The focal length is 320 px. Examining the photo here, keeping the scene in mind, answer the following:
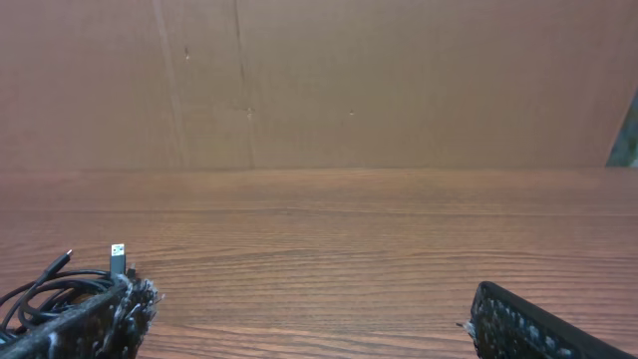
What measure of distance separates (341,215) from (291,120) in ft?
0.739

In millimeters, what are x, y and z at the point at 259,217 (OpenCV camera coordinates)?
(-84, 59, 483)

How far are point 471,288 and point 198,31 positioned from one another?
1.847ft

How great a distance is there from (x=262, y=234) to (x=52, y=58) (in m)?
0.538

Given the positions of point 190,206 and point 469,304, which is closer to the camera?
point 469,304

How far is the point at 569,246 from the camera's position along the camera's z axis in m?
0.389

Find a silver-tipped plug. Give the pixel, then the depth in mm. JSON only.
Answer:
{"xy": [118, 256], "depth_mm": 340}

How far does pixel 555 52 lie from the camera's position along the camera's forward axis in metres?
0.521

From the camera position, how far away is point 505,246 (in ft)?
1.302

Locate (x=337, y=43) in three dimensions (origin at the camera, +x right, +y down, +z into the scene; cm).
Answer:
(3.6, -22.7, 54.4)

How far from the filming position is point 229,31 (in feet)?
1.807

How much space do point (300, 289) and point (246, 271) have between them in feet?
0.234

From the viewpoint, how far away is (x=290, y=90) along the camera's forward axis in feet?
1.918

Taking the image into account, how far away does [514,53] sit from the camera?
527 mm

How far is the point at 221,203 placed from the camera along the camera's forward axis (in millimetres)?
527

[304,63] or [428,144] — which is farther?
[428,144]

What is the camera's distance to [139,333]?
0.085 meters
